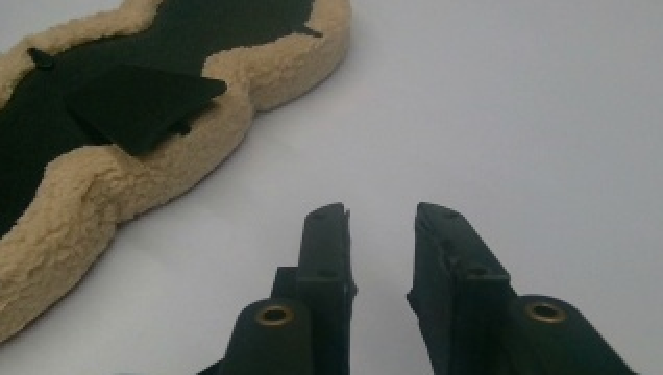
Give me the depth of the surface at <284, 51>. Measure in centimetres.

23.3 cm

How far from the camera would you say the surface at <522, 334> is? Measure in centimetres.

6.5 cm

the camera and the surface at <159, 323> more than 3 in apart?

Yes

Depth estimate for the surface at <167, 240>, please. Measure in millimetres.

198 mm

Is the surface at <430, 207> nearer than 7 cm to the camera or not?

No

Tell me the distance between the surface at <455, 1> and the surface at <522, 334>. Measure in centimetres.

30.9 cm

